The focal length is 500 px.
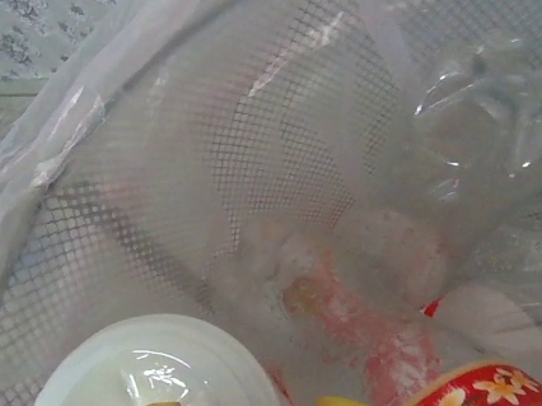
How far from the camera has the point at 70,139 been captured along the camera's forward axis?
0.406ft

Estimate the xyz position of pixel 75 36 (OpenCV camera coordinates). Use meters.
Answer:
(-0.209, -0.178, 0.532)

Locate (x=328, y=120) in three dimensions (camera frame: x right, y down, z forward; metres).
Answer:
(0.022, -0.032, 0.197)

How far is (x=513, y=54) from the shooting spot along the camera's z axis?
18.3 cm

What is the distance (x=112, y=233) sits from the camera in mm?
150

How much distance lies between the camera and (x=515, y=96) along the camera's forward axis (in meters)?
0.193

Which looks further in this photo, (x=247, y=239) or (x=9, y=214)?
(x=247, y=239)

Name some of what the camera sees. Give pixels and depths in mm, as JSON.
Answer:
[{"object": "bin", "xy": [90, 172], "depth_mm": 134}, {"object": "liner", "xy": [256, 7], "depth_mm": 149}]

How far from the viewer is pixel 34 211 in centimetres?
12.5

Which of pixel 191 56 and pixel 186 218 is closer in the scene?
pixel 191 56

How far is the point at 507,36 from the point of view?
17.8cm

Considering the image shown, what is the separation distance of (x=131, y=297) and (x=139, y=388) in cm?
5.8

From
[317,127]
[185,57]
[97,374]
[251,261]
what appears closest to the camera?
[97,374]

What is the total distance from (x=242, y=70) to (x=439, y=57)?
7.4 cm

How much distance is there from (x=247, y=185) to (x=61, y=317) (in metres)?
0.087

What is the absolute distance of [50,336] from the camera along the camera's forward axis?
0.434 ft

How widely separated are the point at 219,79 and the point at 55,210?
2.50 inches

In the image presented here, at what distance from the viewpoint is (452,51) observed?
7.18 inches
